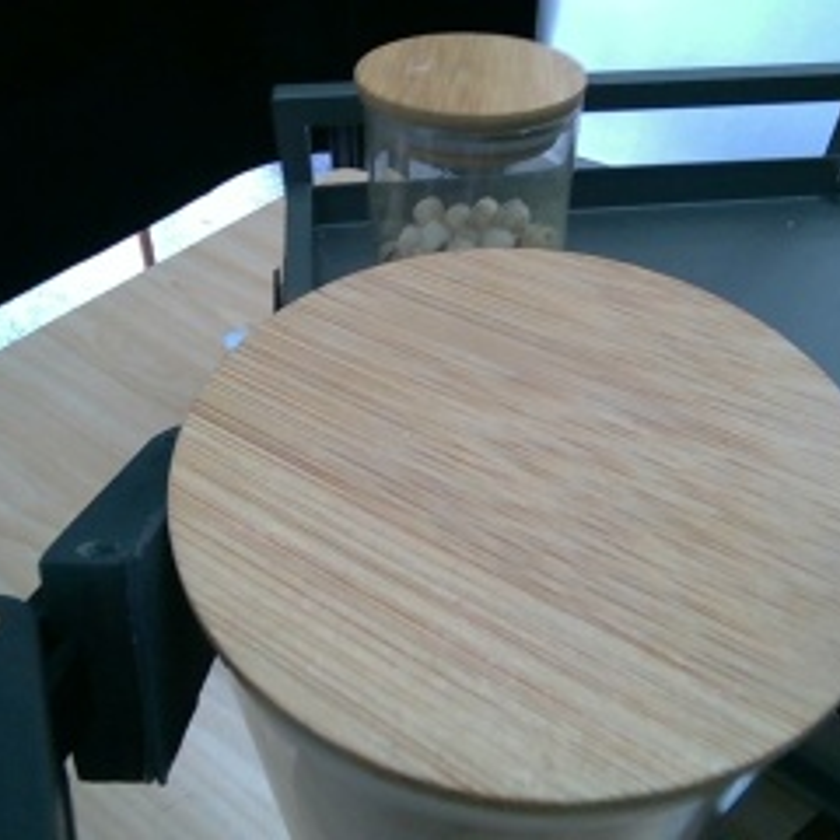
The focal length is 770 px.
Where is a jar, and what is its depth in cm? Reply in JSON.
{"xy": [470, 96], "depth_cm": 18.3}
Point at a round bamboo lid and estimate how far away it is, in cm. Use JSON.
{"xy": [537, 519], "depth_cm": 6.8}
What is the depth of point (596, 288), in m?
0.09
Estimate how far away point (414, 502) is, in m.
0.07
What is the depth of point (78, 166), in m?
1.15
